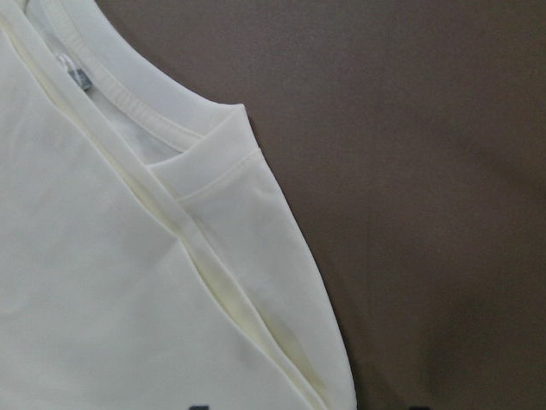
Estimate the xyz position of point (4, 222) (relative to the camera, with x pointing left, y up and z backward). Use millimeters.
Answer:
(149, -10, -221)

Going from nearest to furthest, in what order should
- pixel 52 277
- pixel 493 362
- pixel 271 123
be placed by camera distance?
pixel 493 362 < pixel 271 123 < pixel 52 277

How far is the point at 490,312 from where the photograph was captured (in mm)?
150

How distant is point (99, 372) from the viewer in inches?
7.74

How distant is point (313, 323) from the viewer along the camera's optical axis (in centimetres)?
16.8

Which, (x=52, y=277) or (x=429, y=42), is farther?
(x=52, y=277)

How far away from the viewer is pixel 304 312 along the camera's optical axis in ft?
0.555

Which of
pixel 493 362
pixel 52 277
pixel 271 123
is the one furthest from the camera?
pixel 52 277

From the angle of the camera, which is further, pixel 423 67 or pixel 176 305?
pixel 176 305

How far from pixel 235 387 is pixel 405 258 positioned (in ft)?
0.302

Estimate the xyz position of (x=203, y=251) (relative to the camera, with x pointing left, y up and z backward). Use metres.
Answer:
(0.032, -0.022, -0.185)

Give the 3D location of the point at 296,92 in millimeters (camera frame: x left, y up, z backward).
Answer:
(-10, 50, -178)

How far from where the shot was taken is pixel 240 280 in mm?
179

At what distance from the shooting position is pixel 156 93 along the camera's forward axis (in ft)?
0.655

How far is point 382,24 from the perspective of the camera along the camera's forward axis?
0.560 ft

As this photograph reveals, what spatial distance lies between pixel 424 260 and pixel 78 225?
0.169m

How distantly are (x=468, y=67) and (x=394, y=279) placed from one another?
90mm

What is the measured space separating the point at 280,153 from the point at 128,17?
0.113 meters

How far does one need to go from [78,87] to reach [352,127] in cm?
14.7

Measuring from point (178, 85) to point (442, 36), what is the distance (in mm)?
121

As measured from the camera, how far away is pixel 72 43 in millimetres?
215

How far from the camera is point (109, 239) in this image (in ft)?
0.659

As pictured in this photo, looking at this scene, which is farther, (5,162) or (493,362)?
(5,162)
